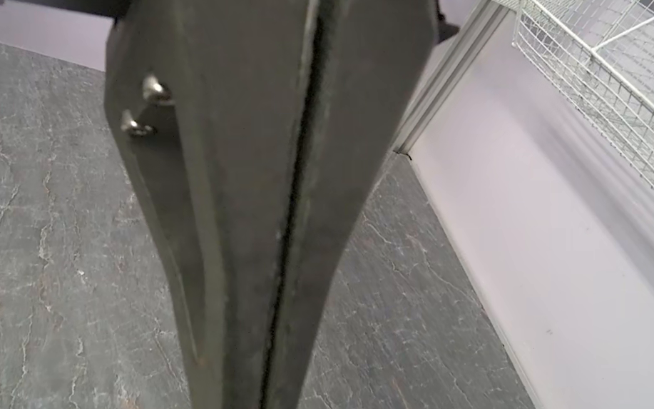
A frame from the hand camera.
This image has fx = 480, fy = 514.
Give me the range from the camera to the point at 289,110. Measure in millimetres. about 74 mm
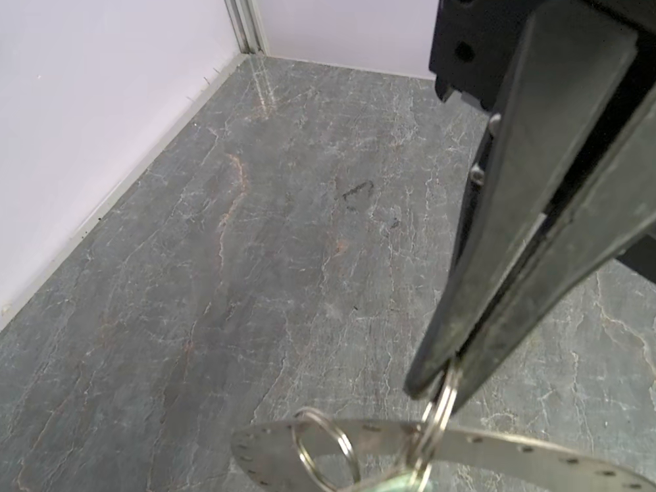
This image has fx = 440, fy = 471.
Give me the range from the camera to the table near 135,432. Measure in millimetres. about 399 mm
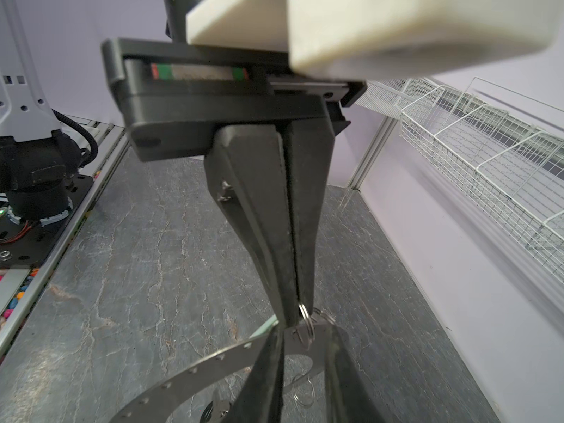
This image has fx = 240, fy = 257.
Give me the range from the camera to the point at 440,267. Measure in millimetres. about 552 mm
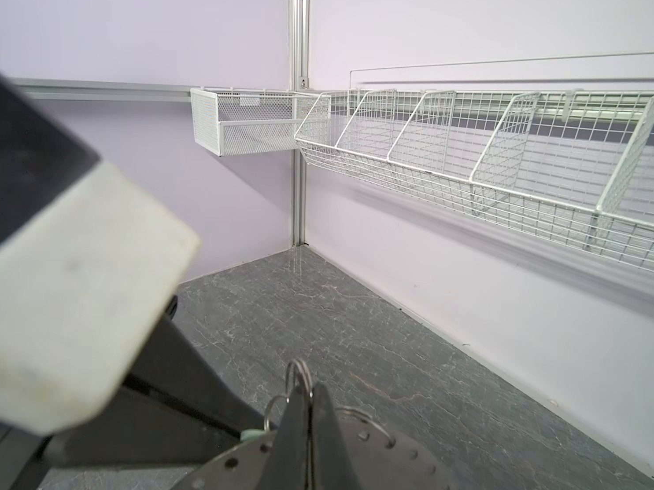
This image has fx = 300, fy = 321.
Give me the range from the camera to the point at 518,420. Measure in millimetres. about 436 mm
